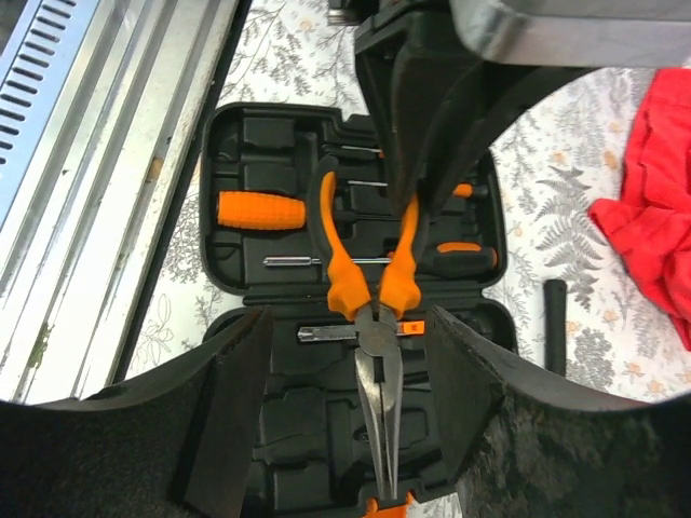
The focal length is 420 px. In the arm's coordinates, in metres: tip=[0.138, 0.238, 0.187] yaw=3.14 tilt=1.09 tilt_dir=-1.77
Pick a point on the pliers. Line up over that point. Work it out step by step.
Pliers: at (378, 355)
Where the gripper would land: (267, 331)
Offset right in the picture ≈ 0.019 m
Offset up in the picture ≈ -0.015 m
Picture right, in the arm's axes = (cos(yaw), sin(yaw)) = (cos(3.14), sin(3.14)) = (-1.000, 0.002)
Picture up, in the arm's axes = (-sin(yaw), cos(yaw)) = (-0.002, -1.000)
Move = offset right × picture right + offset up × picture up = 0.019 × (-1.000, 0.002) + (-0.015) × (-0.002, -1.000) = (-0.019, 0.015) m
Goal = tip + move = (0.138, 0.238) + (-0.019, 0.015) = (0.119, 0.253) m
Distance to move = √((-0.019)² + 0.015²) = 0.024 m
Lined up before moving (within 0.02 m)? 0.024 ≥ 0.02, so no
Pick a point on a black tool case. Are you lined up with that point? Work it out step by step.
Black tool case: at (310, 469)
Where the gripper would land: (267, 331)
Offset right in the picture ≈ 0.027 m
Offset up in the picture ≈ -0.095 m
Picture right, in the arm's axes = (cos(yaw), sin(yaw)) = (cos(3.14), sin(3.14)) = (-1.000, 0.002)
Picture up, in the arm's axes = (-sin(yaw), cos(yaw)) = (-0.002, -1.000)
Move = offset right × picture right + offset up × picture up = 0.027 × (-1.000, 0.002) + (-0.095) × (-0.002, -1.000) = (-0.027, 0.095) m
Goal = tip + move = (0.138, 0.238) + (-0.027, 0.095) = (0.111, 0.333) m
Distance to move = √((-0.027)² + 0.095²) = 0.099 m
Lined up (within 0.02 m)? 0.099 ≥ 0.02, so no
